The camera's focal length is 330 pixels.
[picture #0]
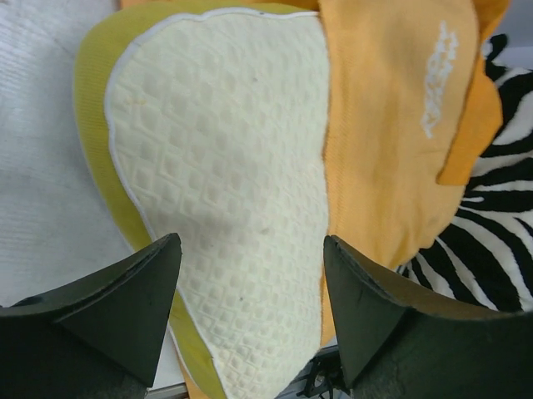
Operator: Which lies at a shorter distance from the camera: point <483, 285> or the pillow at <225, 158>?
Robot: pillow at <225, 158>
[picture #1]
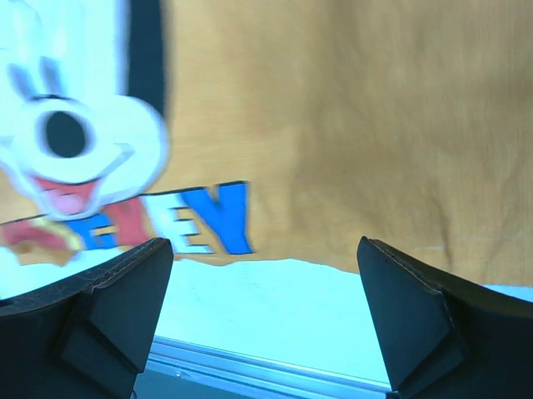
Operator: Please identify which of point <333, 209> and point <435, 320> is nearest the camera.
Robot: point <435, 320>
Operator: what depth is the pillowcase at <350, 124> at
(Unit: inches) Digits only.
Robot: 10.7
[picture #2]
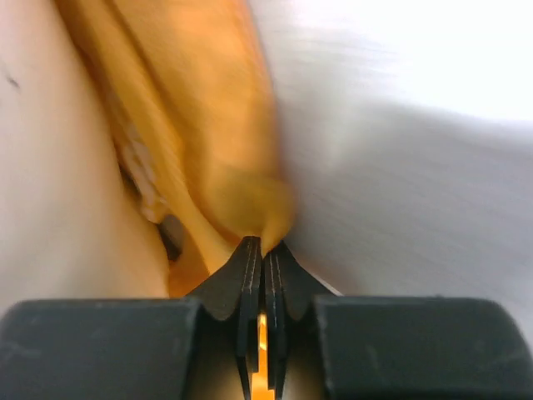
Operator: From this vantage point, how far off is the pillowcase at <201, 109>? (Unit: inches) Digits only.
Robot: 4.8
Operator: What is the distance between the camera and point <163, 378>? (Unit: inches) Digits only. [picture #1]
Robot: 22.2
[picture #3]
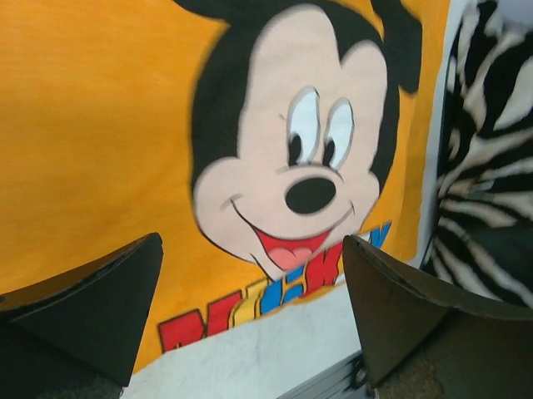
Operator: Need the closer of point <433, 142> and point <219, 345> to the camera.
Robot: point <219, 345>
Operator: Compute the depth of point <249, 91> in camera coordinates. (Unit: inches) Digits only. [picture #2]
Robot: 4.3
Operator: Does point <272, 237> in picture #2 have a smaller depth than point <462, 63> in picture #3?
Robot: yes
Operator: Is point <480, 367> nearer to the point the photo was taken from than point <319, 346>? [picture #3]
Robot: yes
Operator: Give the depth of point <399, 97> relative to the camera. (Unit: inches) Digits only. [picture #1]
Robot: 9.9
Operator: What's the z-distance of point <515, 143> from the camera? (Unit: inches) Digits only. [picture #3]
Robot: 22.2
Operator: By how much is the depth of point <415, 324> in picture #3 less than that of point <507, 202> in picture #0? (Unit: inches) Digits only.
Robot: 20.0
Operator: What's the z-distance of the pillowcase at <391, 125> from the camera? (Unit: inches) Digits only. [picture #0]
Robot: 13.3
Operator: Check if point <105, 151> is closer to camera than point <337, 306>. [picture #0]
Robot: no
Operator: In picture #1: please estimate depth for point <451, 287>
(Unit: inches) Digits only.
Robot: 3.3
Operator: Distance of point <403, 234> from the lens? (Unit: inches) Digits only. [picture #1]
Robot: 11.6
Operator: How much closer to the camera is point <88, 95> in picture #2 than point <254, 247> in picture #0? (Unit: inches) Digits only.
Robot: 3.4
